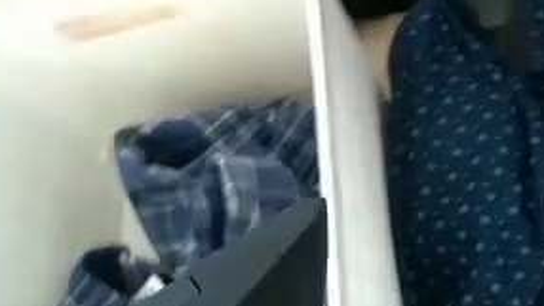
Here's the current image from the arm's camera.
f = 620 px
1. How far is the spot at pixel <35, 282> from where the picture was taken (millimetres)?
501 mm
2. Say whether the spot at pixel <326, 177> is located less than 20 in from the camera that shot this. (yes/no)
Yes
